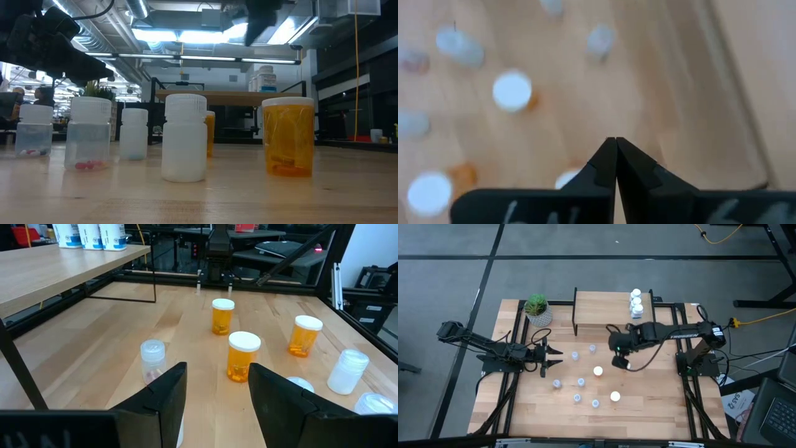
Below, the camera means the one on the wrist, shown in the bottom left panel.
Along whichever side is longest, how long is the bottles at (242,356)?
Roughly 7.7 cm
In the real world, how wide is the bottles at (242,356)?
Roughly 3.7 cm
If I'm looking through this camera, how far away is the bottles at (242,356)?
Roughly 28.2 cm
